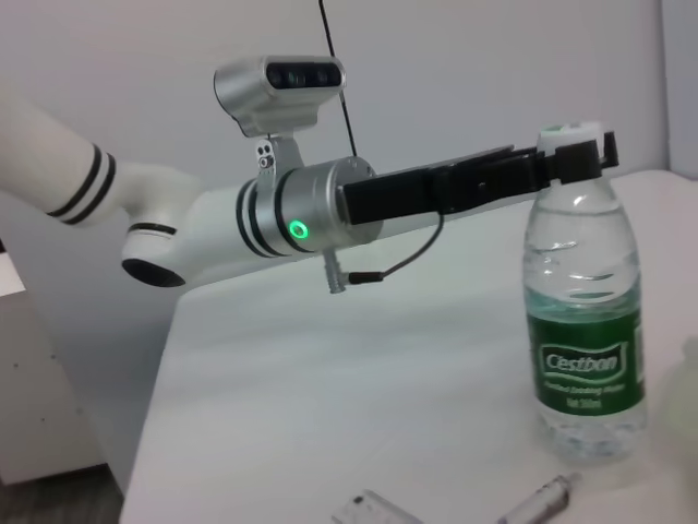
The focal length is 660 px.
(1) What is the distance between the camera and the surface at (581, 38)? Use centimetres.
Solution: 73.2 centimetres
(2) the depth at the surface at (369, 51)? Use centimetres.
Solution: 71.2 centimetres
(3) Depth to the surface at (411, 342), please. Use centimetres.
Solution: 55.0 centimetres
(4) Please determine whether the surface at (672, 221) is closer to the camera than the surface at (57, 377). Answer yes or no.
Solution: yes
